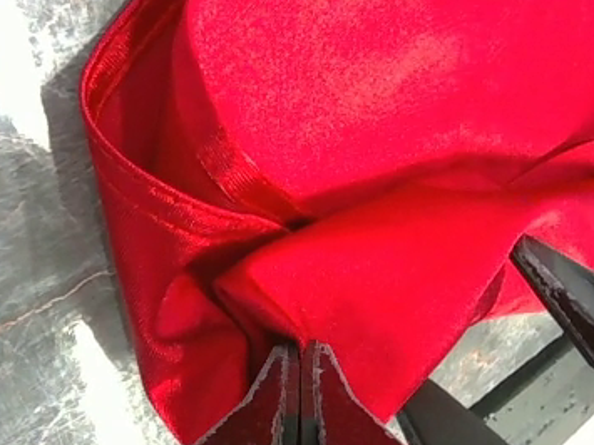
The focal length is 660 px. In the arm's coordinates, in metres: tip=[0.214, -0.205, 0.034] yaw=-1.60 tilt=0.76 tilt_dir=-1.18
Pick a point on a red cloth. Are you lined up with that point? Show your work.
Red cloth: pixel (378, 76)
Spot straight below the gripper: (225, 298)
Offset right in the image: about 0.051 m
Offset up in the image: about 0.046 m
Image right, in the arm's axes = (cos(yaw), sin(yaw)) = (cos(-1.60), sin(-1.60)) = (-0.029, -1.000)
Image up, in the arm's axes = (-sin(yaw), cos(yaw)) = (1.000, -0.029)
Move = offset right * image right + offset up * image up = 0.051 * (-0.029, -1.000) + 0.046 * (1.000, -0.029) = (0.045, -0.052) m
New position = tip + move = (0.214, -0.205) + (0.045, -0.052) = (0.259, -0.257) m
Length of the move = sqrt(0.045^2 + (-0.052)^2) = 0.069 m
Lined up (within 0.02 m)? 0.069 >= 0.02, so no
